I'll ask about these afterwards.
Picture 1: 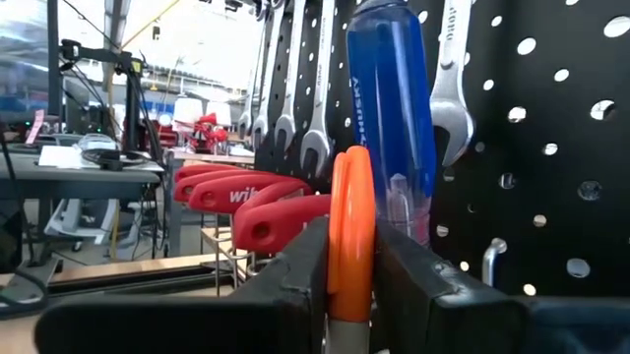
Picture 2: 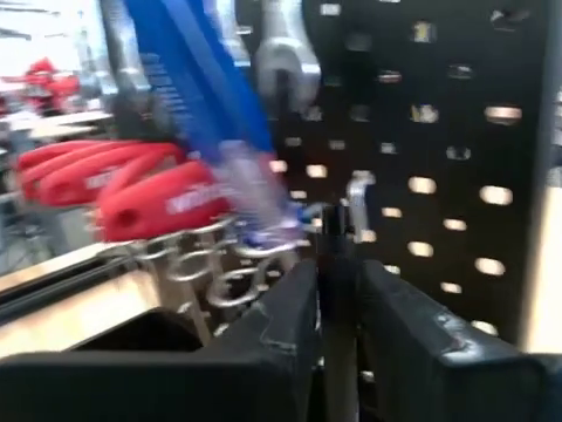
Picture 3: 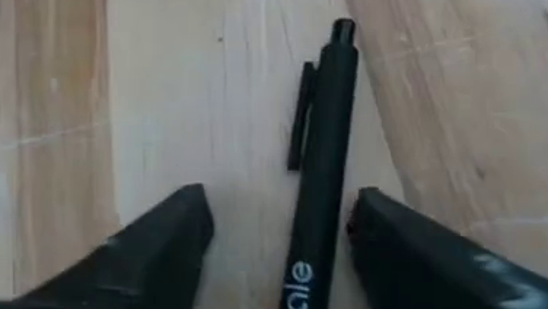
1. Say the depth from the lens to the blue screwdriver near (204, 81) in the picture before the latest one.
About 11.8 cm.
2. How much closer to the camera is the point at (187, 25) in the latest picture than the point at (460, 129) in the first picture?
2.7 cm.
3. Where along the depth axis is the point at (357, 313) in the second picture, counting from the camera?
About 10.0 cm.
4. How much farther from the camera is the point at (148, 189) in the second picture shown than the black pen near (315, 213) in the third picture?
6.7 cm.
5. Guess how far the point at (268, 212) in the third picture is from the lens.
About 8.6 cm.
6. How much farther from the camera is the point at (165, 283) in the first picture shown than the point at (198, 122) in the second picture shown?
45.2 cm.
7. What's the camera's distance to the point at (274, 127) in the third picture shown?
About 9.1 cm.
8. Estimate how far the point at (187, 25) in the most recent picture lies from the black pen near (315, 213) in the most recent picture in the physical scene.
About 4.6 cm.
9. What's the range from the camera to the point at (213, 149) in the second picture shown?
About 12.5 cm.
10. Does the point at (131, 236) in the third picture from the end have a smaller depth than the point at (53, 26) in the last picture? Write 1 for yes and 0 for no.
0
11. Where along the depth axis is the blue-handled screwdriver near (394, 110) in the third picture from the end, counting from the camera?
About 10.8 cm.
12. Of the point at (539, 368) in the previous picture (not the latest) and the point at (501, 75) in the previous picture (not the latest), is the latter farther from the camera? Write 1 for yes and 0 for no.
1
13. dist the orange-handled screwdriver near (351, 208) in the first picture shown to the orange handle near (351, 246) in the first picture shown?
About 1.1 cm.
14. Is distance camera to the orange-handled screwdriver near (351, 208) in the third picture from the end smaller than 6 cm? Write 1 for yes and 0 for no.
0
